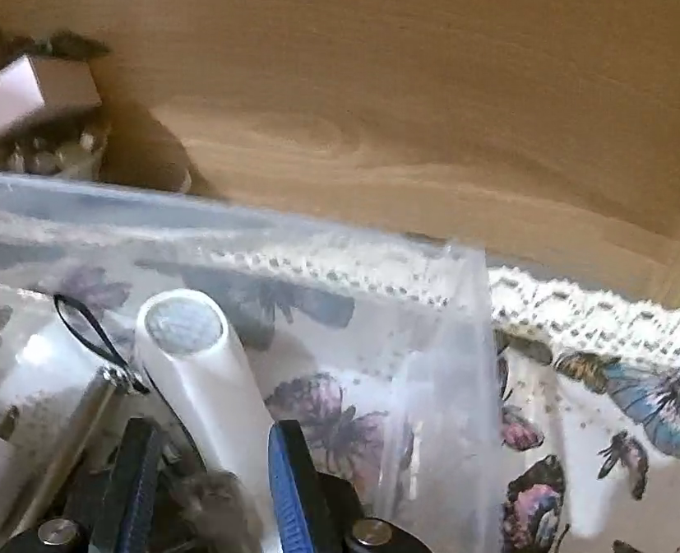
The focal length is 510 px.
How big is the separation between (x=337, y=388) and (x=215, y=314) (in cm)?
6.6

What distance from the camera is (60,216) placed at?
8.46 inches

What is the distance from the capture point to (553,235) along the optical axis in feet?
1.099

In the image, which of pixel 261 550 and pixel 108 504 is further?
pixel 261 550

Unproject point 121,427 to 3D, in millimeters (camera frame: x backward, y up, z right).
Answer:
(-180, -60, -84)

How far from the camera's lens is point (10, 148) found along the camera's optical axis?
25.7cm

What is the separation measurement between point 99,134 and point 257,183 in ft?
0.367

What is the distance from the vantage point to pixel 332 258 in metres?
0.275

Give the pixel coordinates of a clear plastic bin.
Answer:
[466,360]

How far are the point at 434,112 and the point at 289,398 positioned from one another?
19.3cm

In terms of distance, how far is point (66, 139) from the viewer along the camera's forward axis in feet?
0.899

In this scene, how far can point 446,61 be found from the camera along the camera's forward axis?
279mm

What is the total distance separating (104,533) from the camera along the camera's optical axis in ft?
0.223

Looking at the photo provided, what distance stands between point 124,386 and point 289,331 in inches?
3.37

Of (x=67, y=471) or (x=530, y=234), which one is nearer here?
(x=67, y=471)

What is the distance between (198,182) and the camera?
34.5 centimetres

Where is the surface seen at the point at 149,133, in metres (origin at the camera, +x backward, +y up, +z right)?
(-0.327, 0.102, -0.128)

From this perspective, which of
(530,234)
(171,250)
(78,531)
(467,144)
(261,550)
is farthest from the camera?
(530,234)
